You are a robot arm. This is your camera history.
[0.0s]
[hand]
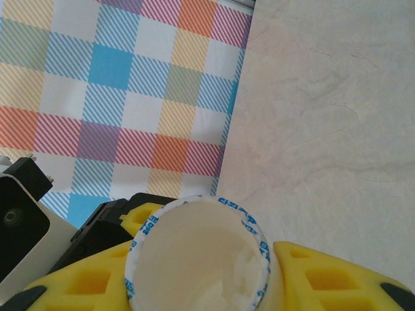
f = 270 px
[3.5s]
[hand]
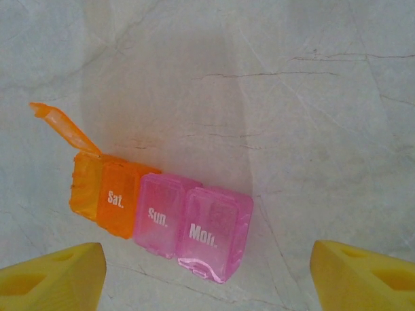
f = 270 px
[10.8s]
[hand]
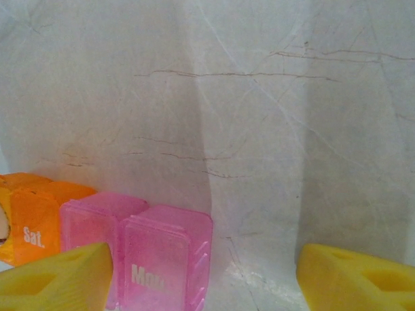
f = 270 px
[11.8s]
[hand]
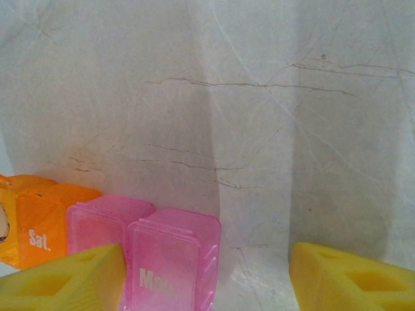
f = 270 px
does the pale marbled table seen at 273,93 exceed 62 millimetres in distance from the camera Yes
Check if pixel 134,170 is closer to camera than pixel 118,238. No
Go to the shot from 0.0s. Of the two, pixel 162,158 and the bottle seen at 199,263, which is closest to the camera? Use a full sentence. Weighing pixel 162,158 against the bottle seen at 199,263 for camera distance, the nearer is the bottle seen at 199,263.
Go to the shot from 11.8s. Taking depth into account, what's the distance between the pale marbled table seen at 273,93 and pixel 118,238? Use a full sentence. The actual distance between the pale marbled table seen at 273,93 and pixel 118,238 is close to 73 millimetres.
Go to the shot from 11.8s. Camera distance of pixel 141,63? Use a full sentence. From where the picture was taken, pixel 141,63 is about 106 millimetres away.
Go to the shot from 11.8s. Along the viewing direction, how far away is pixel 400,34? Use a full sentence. Pixel 400,34 is at a depth of 75 millimetres.
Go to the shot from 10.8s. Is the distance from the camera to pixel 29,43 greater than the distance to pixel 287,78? Yes
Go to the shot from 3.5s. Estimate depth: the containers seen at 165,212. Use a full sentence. The distance between the lens and the containers seen at 165,212 is 131 millimetres.
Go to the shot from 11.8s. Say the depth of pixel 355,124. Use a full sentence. The camera sees pixel 355,124 at a depth of 82 millimetres.
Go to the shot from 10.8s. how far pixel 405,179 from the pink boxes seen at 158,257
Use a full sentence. Pixel 405,179 and the pink boxes seen at 158,257 are 80 millimetres apart.
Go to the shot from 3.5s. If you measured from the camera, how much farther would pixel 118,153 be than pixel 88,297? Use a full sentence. Depth-wise, pixel 118,153 exceeds pixel 88,297 by 97 millimetres.
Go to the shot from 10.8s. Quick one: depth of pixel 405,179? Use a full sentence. The distance between the lens and pixel 405,179 is 78 millimetres.
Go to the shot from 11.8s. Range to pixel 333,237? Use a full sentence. The range from the camera to pixel 333,237 is 88 millimetres.
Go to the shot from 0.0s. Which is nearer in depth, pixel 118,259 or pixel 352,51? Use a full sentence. Measured from the camera, the closer of pixel 118,259 and pixel 352,51 is pixel 118,259.
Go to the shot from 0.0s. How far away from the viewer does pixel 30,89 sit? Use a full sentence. Pixel 30,89 lies at roughly 564 millimetres from the camera.
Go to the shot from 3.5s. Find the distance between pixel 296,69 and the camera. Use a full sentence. Relative to the camera, pixel 296,69 sits at a depth of 124 millimetres.
